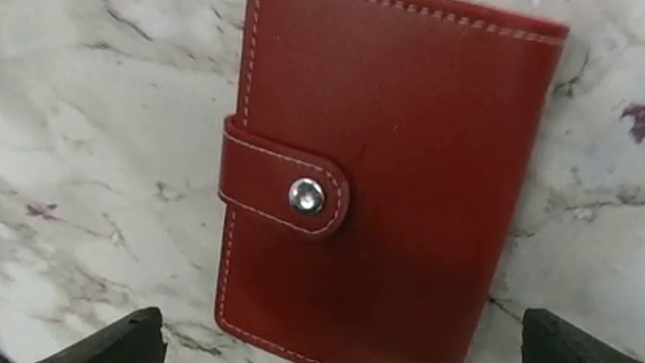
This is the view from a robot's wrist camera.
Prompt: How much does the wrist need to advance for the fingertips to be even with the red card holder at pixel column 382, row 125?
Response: approx. 3.5 centimeters

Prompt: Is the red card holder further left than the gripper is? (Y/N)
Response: N

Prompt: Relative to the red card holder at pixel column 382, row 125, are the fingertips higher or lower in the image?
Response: lower

